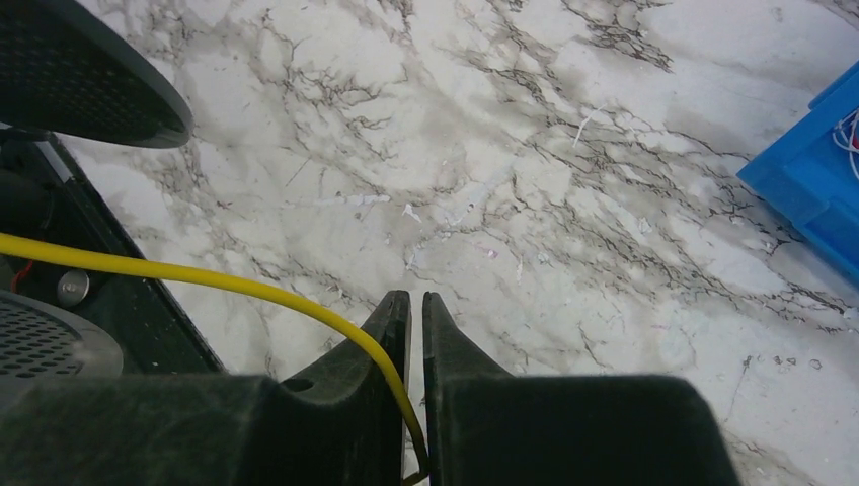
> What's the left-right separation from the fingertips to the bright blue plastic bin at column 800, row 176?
19.7 cm to the right or so.
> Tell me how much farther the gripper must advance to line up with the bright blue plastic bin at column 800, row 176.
Approx. 9.0 cm.
